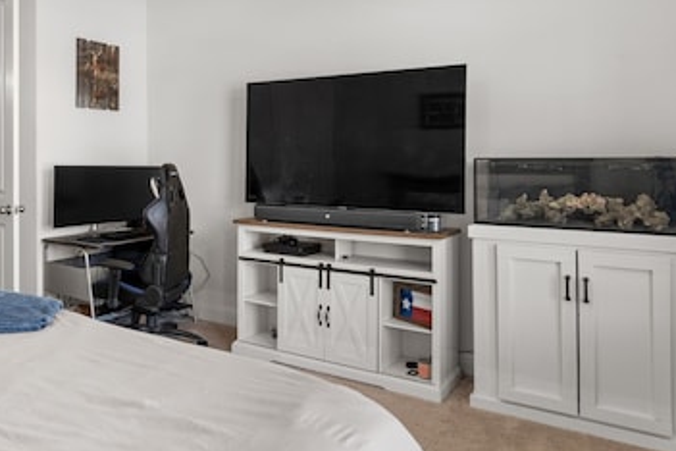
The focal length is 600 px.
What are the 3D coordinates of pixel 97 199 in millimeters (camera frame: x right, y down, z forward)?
(-1665, -174, 3919)

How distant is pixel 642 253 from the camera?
2.79 m

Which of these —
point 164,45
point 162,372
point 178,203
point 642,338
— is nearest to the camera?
point 162,372

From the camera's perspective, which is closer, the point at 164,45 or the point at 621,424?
the point at 621,424

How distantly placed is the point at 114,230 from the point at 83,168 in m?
0.57

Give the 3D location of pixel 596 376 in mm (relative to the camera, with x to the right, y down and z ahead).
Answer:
(1092, 637, 2919)

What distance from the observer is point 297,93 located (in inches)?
147

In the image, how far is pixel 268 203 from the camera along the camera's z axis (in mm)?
3890

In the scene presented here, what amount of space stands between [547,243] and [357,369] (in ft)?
3.97

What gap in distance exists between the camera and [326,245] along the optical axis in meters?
3.88

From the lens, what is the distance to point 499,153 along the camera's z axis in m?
3.39

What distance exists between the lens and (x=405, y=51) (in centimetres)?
357

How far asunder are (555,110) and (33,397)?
2.81 m

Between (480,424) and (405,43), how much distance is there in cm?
208

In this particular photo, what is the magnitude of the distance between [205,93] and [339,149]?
129 cm

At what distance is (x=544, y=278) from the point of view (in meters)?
2.97

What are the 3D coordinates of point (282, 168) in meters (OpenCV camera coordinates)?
(-0.37, -0.37, 3.82)

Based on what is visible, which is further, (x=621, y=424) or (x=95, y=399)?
(x=621, y=424)

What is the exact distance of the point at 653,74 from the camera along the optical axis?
305 cm

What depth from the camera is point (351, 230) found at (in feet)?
11.3

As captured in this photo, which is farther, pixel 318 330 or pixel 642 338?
pixel 318 330

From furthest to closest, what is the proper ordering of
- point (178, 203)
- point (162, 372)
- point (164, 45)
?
point (164, 45)
point (178, 203)
point (162, 372)

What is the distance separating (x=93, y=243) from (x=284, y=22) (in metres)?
1.94
